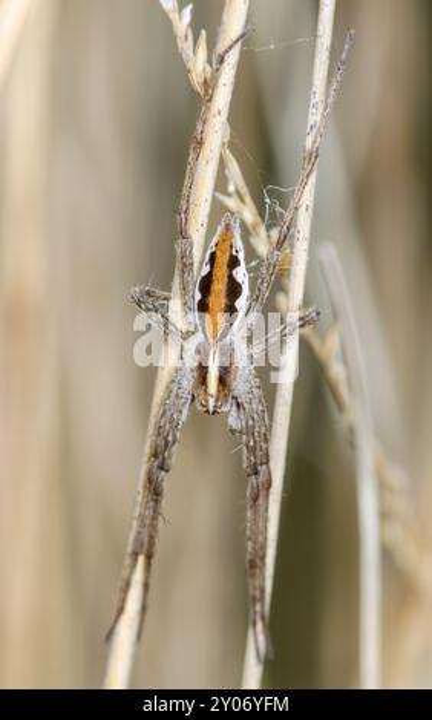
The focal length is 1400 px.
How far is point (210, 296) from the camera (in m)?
0.08
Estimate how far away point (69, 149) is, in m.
0.11
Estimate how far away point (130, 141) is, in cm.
10.7
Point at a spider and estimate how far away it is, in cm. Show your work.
Position in the image: (221, 368)
Edges: (221, 60), (258, 653)
Size in the image = sqrt((258 - 221)**2 + (653 - 60)**2) = 594 px
True size ~ 3.5 cm
Depth = focal length * true size / size in the image = 1400 * 3.5 / 594 = 8.2 cm
